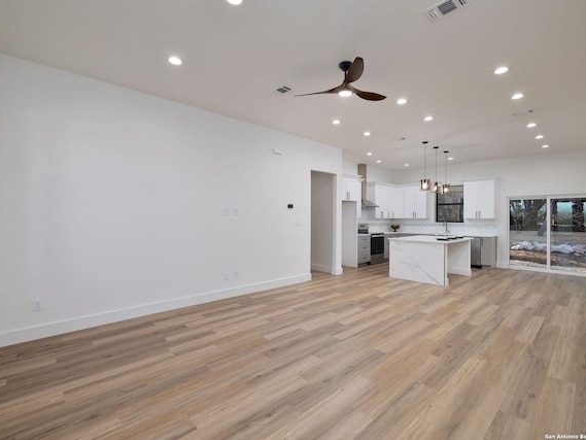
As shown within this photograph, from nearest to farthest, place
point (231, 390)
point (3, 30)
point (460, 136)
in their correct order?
point (231, 390), point (3, 30), point (460, 136)

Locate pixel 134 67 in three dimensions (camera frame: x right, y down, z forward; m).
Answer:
(-1.77, -1.70, 3.35)

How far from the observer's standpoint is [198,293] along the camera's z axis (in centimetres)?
452

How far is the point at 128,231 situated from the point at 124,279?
624 millimetres

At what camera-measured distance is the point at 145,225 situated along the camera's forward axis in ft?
13.2

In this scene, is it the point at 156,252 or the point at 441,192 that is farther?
the point at 441,192

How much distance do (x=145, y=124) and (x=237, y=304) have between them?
286 centimetres

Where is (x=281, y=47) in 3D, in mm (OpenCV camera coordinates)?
(-106, -1680, 2870)

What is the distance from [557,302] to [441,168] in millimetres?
5146

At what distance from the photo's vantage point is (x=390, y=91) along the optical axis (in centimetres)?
374

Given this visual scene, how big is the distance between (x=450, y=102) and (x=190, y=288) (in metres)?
4.63

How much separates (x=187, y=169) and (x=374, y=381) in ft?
12.0

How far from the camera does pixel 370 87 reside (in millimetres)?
3641

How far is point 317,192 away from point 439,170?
14.2 feet

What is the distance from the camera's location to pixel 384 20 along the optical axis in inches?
95.4

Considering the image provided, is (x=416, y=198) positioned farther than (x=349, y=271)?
Yes

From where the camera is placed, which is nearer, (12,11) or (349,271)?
(12,11)

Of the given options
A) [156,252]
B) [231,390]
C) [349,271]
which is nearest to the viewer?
[231,390]

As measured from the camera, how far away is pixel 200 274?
179 inches

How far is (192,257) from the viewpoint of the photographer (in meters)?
4.46

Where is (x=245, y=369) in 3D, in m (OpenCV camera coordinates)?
(-0.41, 1.32, 2.60)

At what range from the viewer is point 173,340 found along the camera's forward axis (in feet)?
10.6

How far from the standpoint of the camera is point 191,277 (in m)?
4.45
